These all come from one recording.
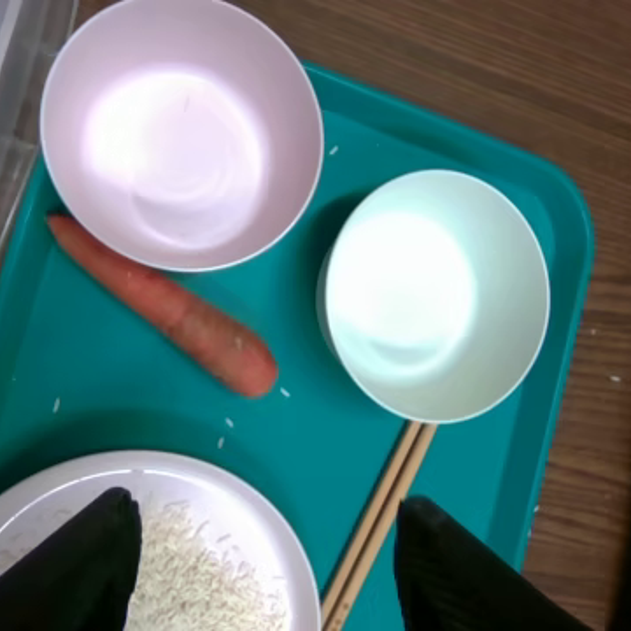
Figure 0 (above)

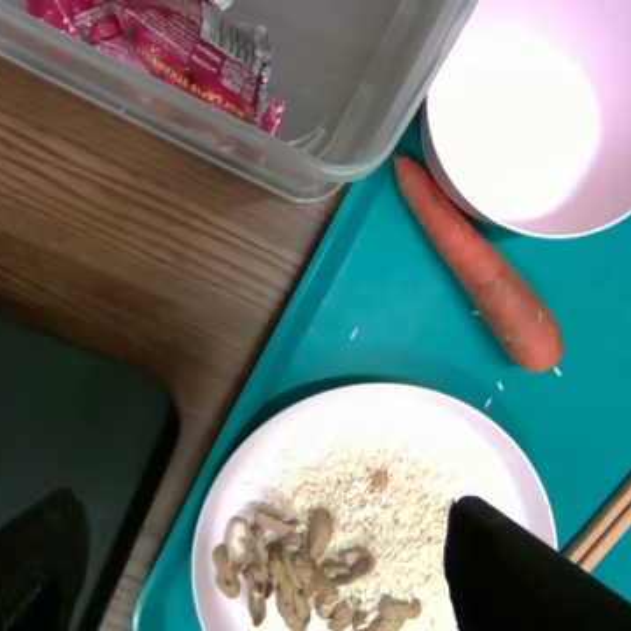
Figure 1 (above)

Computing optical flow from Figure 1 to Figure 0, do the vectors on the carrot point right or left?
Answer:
left
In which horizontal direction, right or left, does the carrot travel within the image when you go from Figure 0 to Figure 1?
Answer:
right
